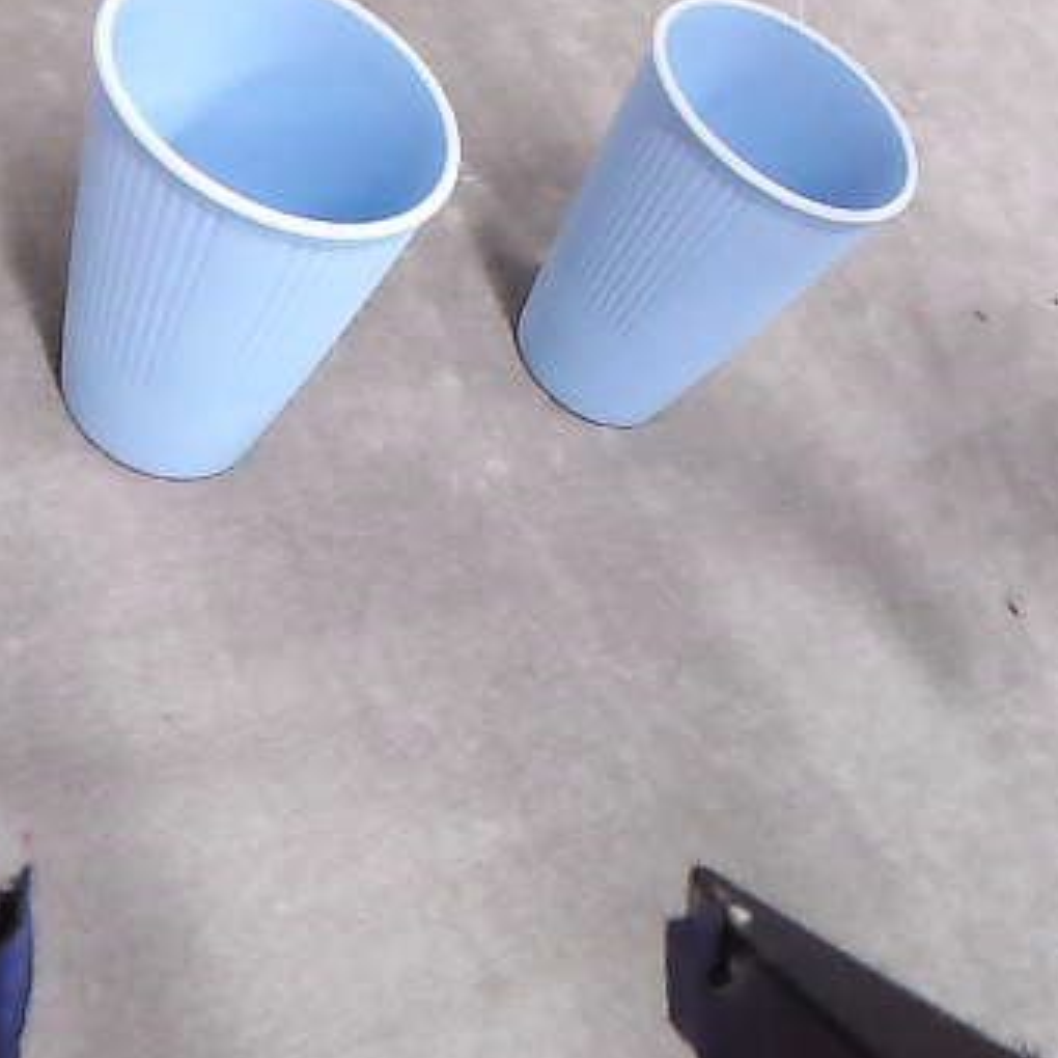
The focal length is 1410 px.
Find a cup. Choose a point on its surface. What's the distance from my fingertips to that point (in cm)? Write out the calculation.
Where the fingertips would meet: at (355, 922), depth ≈ 13.3 cm
Cup: at (266, 138), depth ≈ 36.0 cm
Forward = object depth − fingertip depth = 36.0 − 13.3 = 22.7 cm
Right of the fingertips ≈ -2.3 cm
Down from the fingertips ≈ -15.4 cm
Distance = √(forward² + right² + down²) = √(22.7² + (-2.3)² + (-15.4)²) = 27.5 cm
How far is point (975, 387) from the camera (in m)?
0.545
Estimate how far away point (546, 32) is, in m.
0.555
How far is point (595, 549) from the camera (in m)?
0.426
